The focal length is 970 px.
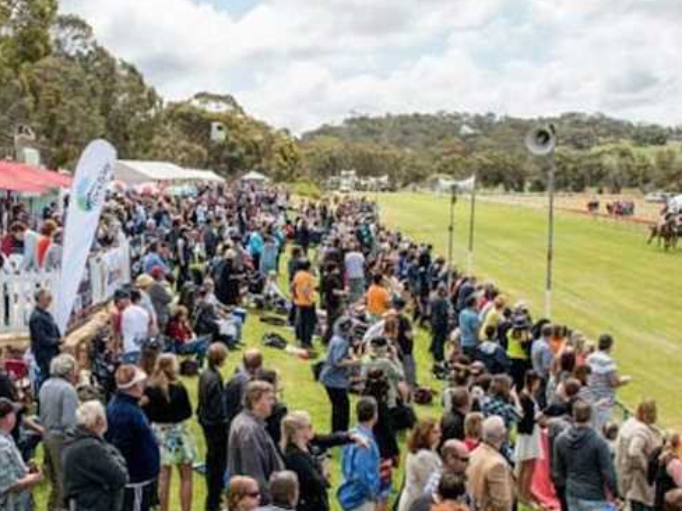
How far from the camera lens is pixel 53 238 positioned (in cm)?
1517

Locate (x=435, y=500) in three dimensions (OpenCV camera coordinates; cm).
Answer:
(57, 151, 609)

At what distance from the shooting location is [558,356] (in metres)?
11.7

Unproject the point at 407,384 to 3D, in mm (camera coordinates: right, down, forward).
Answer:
(848, 1674, 12759)

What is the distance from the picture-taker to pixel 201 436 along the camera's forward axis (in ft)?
40.7

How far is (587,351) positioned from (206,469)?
5.91 meters

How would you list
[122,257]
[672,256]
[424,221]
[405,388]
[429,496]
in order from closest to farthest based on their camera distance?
[429,496], [405,388], [122,257], [672,256], [424,221]

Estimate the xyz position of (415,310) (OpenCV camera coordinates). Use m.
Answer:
(1.60, 1.19, 21.32)

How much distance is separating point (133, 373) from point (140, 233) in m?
19.1

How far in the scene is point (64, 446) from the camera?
674 cm

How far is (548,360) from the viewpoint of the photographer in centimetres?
1213

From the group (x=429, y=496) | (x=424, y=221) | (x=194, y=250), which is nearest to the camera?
(x=429, y=496)

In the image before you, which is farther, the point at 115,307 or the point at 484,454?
the point at 115,307

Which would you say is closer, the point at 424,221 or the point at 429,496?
the point at 429,496

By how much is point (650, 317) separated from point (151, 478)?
20847mm

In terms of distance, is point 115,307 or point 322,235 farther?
point 322,235

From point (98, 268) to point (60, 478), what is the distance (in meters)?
9.79

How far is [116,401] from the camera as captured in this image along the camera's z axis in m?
7.39

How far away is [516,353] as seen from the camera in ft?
43.5

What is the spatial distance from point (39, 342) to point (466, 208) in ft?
212

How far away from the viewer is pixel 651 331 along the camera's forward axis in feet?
79.2

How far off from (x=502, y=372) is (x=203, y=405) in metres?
5.13

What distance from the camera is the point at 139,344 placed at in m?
11.7
